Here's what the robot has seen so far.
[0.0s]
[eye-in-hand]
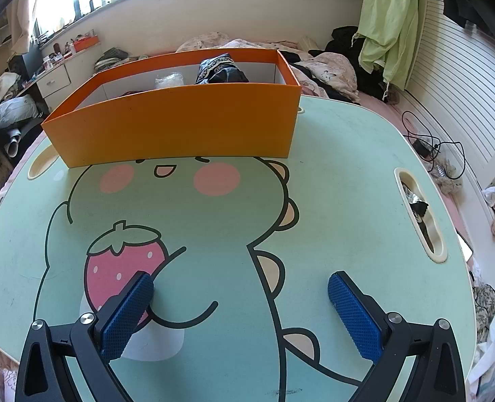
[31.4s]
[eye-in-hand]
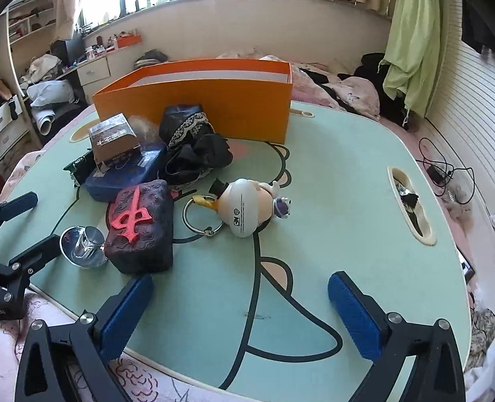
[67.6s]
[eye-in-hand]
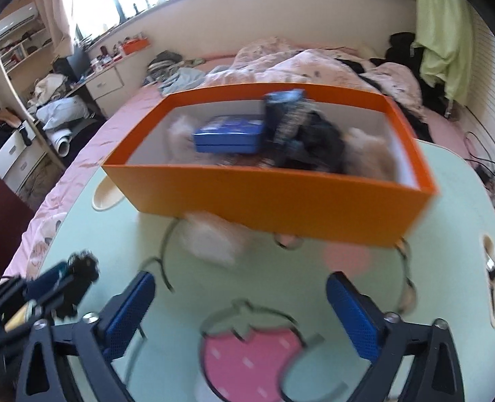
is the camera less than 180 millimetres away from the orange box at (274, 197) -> yes
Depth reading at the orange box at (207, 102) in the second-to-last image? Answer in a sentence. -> It's 171 millimetres away.
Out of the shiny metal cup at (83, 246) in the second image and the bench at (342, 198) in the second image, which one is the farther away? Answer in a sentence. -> The bench is the farther one.
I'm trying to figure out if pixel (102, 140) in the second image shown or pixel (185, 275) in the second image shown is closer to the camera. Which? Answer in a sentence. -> It's pixel (185, 275) in the second image shown.
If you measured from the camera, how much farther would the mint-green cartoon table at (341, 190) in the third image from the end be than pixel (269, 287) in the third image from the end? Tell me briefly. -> Estimated 43 millimetres.
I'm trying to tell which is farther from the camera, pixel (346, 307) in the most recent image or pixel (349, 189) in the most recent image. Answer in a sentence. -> Pixel (349, 189) in the most recent image lies farther out.
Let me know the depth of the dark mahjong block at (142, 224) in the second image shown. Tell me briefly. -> About 93 millimetres from the camera.
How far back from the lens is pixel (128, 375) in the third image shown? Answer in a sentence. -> The depth is 94 millimetres.
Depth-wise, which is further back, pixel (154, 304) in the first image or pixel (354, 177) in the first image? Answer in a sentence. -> That would be pixel (354, 177) in the first image.
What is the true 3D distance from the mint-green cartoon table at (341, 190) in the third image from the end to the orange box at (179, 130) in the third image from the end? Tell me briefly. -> About 125 millimetres.
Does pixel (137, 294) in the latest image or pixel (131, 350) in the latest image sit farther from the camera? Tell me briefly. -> Pixel (131, 350) in the latest image, I'd say.
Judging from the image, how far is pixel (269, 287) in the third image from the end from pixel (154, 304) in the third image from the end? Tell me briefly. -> Straight line: 61 millimetres.
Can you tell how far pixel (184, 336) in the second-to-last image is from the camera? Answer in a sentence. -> Pixel (184, 336) in the second-to-last image sits about 80 millimetres away.
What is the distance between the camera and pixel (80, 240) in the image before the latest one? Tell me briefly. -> Roughly 95 millimetres from the viewpoint.
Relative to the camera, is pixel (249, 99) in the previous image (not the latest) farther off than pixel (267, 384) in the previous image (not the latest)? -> yes
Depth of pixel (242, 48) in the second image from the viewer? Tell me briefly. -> About 1033 millimetres from the camera.
